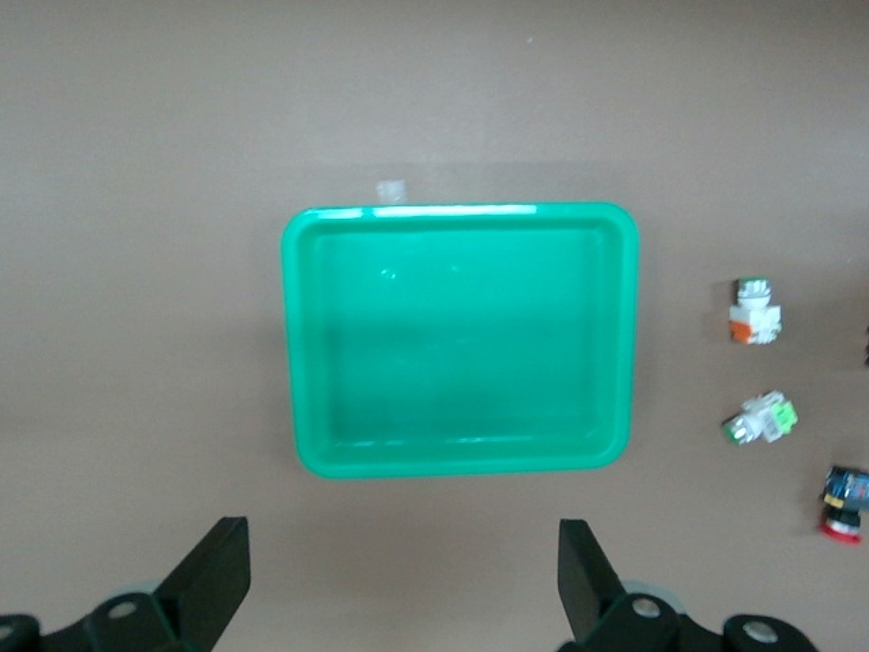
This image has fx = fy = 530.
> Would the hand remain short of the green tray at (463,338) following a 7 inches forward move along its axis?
yes
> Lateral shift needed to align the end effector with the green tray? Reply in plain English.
For the green tray: 1.4 inches to the right.
